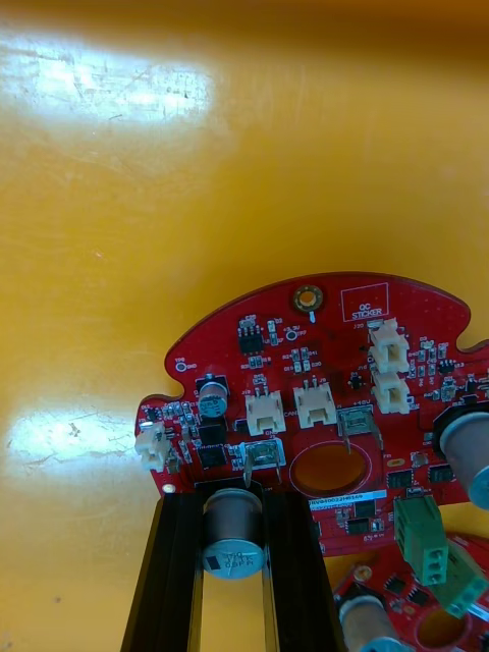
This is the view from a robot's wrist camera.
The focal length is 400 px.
The board at column 316, row 337 sits 0.096m from the camera.
Between the surface at column 119, row 554 and the surface at column 354, row 109, the one lying at greater depth is the surface at column 119, row 554.
The surface at column 382, row 632 is at a depth of 0.121m.
Relative to the camera, the surface at column 428, row 305 sits at a depth of 0.092m.
